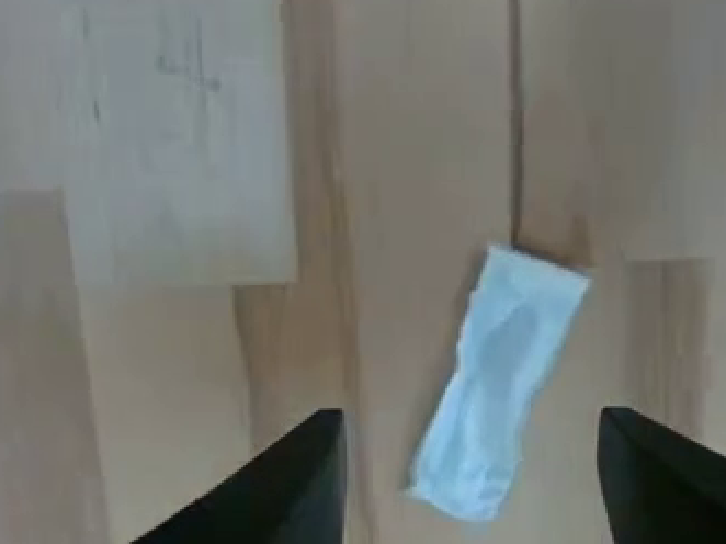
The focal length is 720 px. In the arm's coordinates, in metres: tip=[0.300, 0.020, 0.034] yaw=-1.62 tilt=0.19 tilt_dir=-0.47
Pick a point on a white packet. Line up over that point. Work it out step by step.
White packet: pixel (496, 380)
Going straight down, the gripper lands at: (456, 378)
Gap right in the image ≈ 0.008 m
Gap up in the image ≈ -0.001 m
Image right, in the arm's axes = (cos(yaw), sin(yaw)) = (cos(-1.62), sin(-1.62)) = (-0.049, -0.999)
Image up, in the arm's axes = (-sin(yaw), cos(yaw)) = (0.999, -0.049)
Move = gap right · image right + gap up · image up = 0.008 · (-0.049, -0.999) + (-0.001) · (0.999, -0.049) = (-0.001, -0.008) m
New position = tip + move = (0.300, 0.020) + (-0.001, -0.008) = (0.299, 0.012) m
Length of the move = √((-0.001)² + (-0.008)²) = 0.008 m
Lined up before moving (within 0.02 m)? 0.008 < 0.02, so yes
